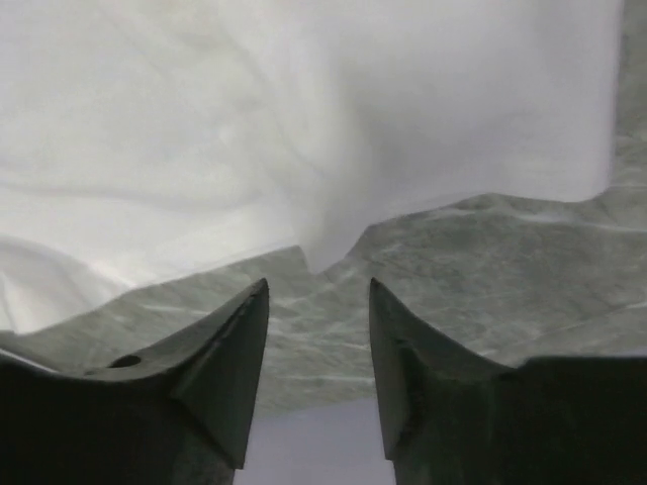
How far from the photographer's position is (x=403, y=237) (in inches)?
7.31

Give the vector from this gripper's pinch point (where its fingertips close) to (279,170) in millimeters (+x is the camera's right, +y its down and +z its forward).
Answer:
(-15, -46, 9)

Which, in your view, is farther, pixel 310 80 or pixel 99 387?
pixel 310 80

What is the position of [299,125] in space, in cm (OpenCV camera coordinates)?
(-1.1, -4.1, 14.3)

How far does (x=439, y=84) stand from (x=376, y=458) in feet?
0.99

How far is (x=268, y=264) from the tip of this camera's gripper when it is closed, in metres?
0.06

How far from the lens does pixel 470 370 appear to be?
0.225 ft

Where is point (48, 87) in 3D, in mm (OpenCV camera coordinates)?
(-97, -52, 135)

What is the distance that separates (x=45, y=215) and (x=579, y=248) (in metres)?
0.25

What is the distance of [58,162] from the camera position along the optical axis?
0.16 m

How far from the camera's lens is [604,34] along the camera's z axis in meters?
0.12

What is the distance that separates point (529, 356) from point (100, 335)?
0.29m

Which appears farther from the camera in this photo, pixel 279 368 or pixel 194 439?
pixel 279 368

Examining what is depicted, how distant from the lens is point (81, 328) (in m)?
0.26

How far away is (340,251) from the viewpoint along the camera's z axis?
193 mm

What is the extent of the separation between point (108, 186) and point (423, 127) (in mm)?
131

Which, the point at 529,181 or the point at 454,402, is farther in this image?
the point at 529,181

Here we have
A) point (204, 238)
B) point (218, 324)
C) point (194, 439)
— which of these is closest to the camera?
point (194, 439)

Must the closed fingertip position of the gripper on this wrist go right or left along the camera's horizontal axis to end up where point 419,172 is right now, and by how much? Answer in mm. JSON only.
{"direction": "right", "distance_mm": 40}

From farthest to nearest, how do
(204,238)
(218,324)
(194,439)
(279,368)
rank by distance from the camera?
(279,368)
(204,238)
(218,324)
(194,439)

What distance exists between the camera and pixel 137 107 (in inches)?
5.49

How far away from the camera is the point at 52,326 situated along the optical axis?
26.4 cm

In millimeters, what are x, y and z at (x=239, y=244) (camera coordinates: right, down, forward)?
(-44, 2, 190)

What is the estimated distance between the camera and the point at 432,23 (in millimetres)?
116

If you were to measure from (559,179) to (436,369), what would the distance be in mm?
123

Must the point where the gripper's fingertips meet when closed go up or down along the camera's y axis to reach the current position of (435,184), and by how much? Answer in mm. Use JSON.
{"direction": "up", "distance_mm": 41}

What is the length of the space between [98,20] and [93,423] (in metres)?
0.12
